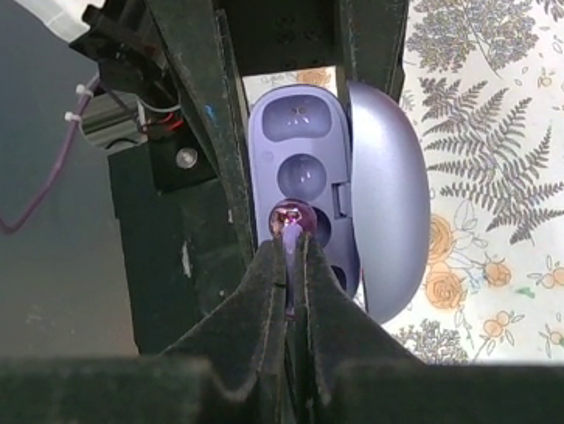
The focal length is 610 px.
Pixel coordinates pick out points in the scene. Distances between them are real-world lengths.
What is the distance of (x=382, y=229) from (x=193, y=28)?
0.072 metres

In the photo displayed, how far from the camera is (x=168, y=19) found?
0.159 metres

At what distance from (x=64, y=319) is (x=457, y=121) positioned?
1.206 ft

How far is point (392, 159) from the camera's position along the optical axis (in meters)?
0.141

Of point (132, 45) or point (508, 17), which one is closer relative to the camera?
point (132, 45)

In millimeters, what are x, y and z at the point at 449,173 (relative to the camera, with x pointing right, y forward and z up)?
(131, 473, 31)

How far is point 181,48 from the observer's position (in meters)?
0.162

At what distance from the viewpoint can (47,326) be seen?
531 millimetres

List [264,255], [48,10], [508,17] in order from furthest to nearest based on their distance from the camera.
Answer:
1. [508,17]
2. [48,10]
3. [264,255]

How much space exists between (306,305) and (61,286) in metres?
0.482

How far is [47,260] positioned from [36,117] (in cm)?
15.1

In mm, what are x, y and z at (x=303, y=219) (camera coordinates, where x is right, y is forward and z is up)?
(6, 157, -2)

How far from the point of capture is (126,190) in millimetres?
550

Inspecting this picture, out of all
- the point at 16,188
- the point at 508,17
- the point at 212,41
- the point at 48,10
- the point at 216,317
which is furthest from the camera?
the point at 16,188

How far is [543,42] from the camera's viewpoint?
48.4cm

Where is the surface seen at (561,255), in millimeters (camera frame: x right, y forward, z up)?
(201, 433, -31)

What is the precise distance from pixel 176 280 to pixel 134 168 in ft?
0.376

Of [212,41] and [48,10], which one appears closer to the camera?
[212,41]

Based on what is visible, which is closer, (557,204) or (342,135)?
(342,135)

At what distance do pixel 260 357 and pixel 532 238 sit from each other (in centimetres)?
40.7

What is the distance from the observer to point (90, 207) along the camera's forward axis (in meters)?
0.556

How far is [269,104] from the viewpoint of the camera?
163mm

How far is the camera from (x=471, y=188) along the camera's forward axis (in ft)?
1.526
